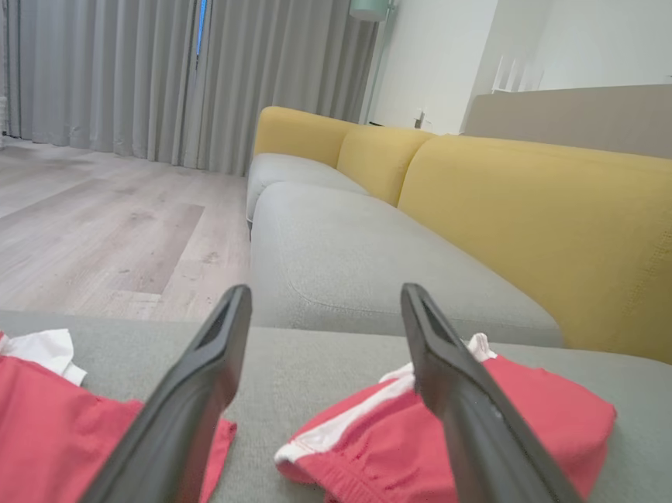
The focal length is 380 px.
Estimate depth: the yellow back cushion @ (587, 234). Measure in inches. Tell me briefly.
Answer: The range from the camera to the yellow back cushion @ (587, 234) is 30.5 in.
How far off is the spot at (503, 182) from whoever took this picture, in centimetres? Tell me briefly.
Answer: The range from the camera to the spot at (503, 182) is 105.4 cm.
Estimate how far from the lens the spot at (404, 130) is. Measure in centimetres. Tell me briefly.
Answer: The range from the camera to the spot at (404, 130) is 189.0 cm.
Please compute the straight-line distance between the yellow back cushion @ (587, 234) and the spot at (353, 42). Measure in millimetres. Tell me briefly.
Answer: The yellow back cushion @ (587, 234) and the spot at (353, 42) are 3186 mm apart.
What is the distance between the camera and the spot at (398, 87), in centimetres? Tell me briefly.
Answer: In camera coordinates, the spot at (398, 87) has a depth of 274.8 cm.
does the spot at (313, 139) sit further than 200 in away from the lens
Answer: no
